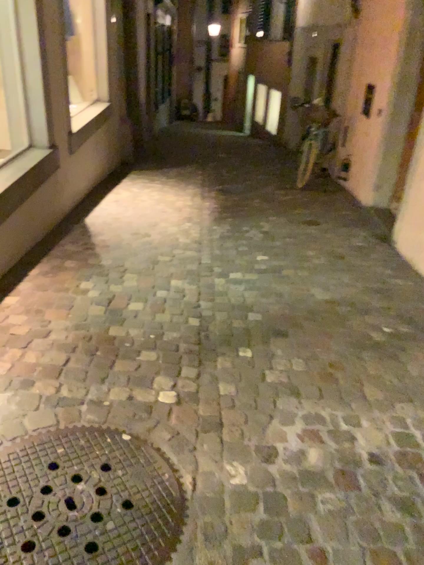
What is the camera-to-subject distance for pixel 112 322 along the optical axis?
2.52 m

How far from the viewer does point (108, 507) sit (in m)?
1.45

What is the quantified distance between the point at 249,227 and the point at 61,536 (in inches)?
138

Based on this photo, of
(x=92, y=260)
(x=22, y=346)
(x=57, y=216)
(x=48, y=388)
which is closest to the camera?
(x=48, y=388)

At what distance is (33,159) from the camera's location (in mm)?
3467

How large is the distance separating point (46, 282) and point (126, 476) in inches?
63.5

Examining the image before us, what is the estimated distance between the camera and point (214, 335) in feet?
8.26

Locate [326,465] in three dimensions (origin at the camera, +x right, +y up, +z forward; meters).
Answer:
(0.42, -0.68, 1.69)

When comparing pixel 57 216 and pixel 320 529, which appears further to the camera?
pixel 57 216

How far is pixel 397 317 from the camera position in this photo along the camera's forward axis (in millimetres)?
2807

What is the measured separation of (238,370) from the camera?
223 centimetres

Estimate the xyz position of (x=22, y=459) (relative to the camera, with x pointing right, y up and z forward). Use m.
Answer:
(-0.64, -0.62, 1.60)

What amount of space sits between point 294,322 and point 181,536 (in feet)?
4.99

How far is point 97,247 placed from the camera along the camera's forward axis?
3578 mm

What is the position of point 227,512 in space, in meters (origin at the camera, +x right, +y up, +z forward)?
(0.05, -0.74, 1.48)

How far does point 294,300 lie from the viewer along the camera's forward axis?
2988mm

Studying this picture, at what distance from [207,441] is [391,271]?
2341 millimetres

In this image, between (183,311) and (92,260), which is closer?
(183,311)

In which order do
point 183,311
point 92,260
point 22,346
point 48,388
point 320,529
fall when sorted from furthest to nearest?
1. point 92,260
2. point 183,311
3. point 22,346
4. point 48,388
5. point 320,529

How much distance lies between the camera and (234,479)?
5.26 ft

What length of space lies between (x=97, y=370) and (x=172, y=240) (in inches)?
79.1

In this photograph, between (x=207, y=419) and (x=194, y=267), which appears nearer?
(x=207, y=419)

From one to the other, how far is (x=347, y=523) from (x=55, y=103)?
3.46 metres
